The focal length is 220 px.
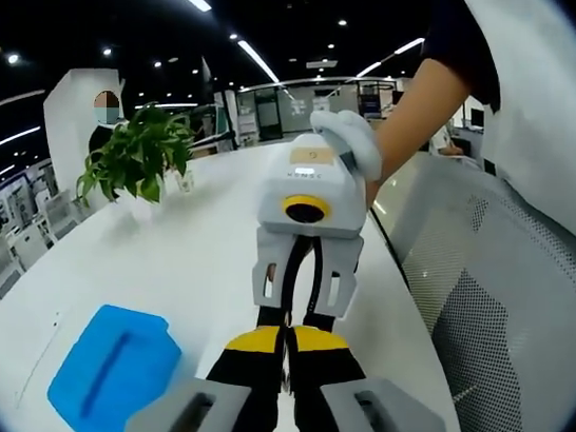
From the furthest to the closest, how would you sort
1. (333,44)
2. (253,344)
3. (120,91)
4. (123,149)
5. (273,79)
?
(273,79) > (333,44) > (120,91) > (123,149) > (253,344)

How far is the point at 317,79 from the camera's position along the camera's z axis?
16.026ft

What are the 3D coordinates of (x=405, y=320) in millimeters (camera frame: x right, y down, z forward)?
(131, 114, 202)

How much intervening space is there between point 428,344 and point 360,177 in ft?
0.606

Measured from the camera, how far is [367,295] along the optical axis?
24.9cm

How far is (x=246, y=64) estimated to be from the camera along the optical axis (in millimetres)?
4256

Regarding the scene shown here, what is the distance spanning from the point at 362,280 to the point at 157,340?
269 mm

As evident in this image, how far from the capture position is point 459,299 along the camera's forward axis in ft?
0.611

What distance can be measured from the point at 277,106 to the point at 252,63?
1293 mm

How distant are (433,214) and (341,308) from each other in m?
0.222

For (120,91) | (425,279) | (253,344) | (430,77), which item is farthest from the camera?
(120,91)

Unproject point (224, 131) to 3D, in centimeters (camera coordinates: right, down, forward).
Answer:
(-57.1, -77.3, 185.7)

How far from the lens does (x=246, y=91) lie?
485.2cm

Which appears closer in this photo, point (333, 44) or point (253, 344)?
point (253, 344)

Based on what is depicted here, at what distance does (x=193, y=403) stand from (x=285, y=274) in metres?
0.125

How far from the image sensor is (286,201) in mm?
126

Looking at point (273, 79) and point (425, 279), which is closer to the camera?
point (425, 279)

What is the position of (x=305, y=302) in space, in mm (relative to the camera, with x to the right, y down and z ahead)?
(21, 105, 255)

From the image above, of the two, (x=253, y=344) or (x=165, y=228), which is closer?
(x=253, y=344)

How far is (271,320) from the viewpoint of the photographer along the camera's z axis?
0.149 metres

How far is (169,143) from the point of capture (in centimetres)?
52.0

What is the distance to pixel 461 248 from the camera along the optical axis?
0.210 meters

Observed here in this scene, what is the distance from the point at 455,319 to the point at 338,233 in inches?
7.48
